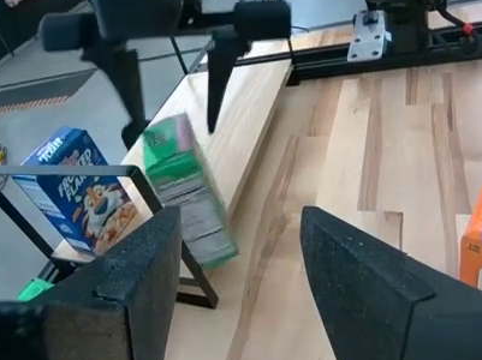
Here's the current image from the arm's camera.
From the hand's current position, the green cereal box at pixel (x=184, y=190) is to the left.
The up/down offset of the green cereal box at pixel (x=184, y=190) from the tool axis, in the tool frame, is 3 in down.
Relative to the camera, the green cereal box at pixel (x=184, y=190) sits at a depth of 12 in.
